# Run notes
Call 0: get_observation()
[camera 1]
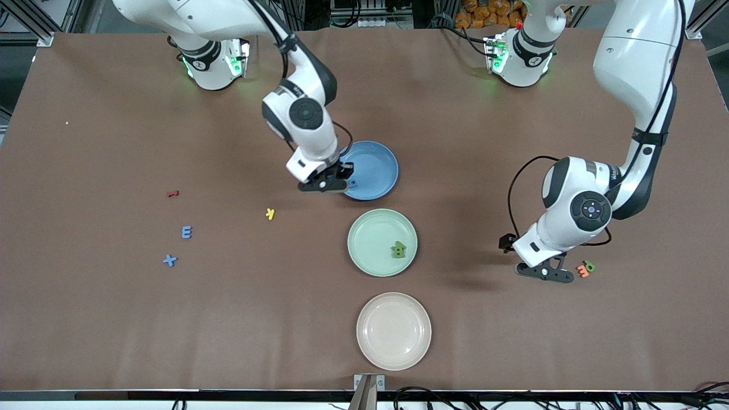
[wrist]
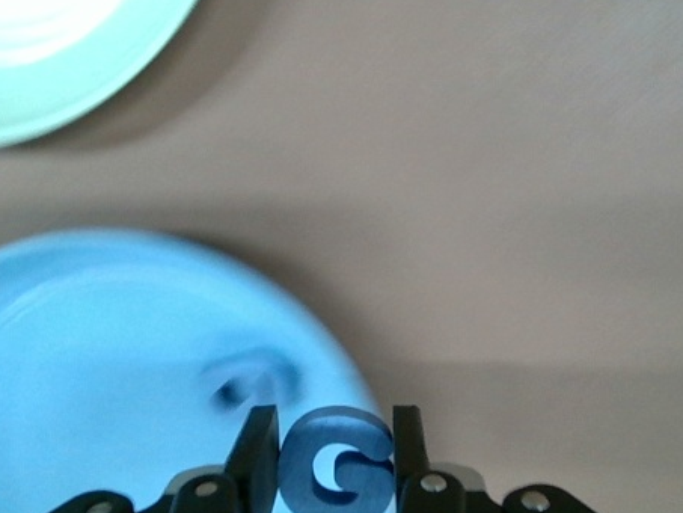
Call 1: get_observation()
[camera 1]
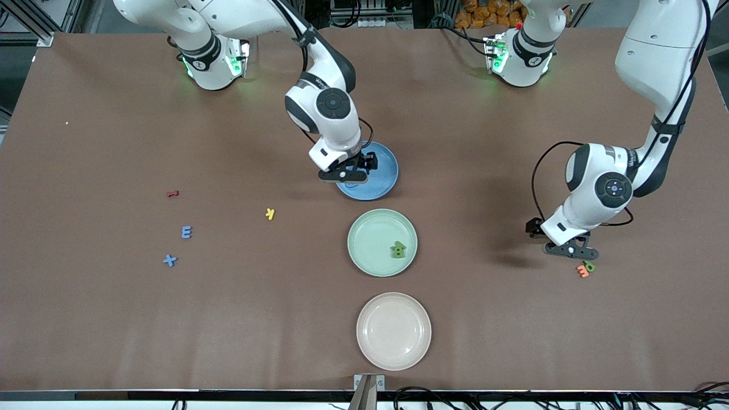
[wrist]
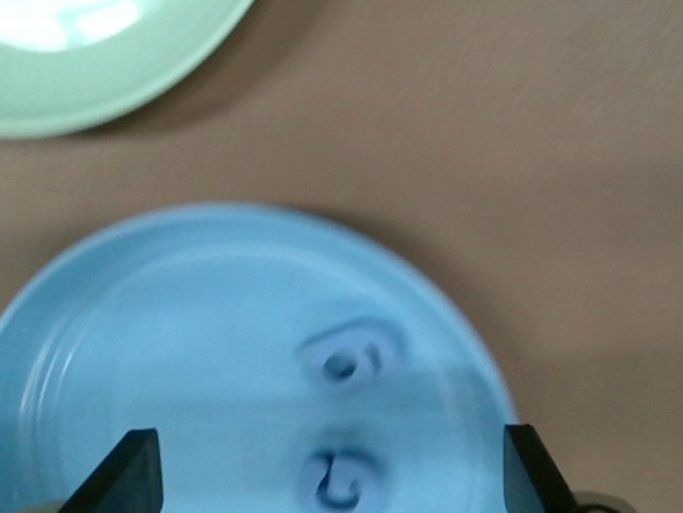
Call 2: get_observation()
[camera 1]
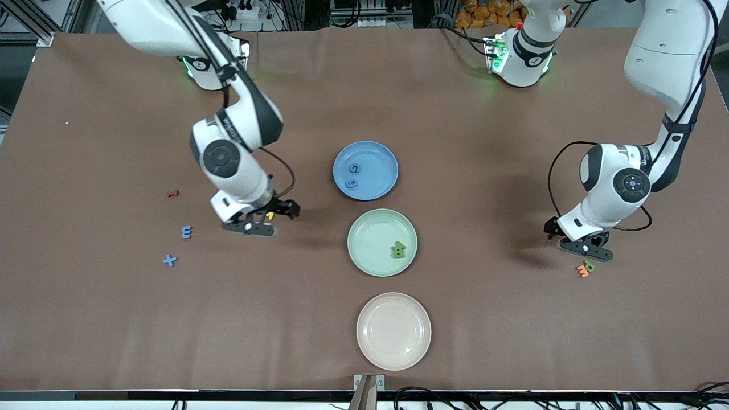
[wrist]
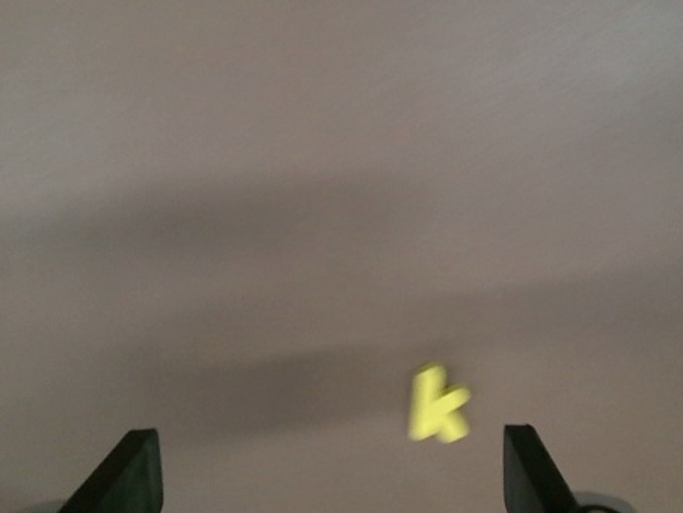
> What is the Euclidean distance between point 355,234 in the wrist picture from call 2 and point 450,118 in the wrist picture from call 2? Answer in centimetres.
6.5 centimetres
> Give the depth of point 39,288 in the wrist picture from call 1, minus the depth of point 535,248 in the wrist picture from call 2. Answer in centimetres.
-5.6 centimetres
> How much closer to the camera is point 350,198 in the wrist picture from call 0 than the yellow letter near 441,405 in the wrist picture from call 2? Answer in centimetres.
5.6 centimetres
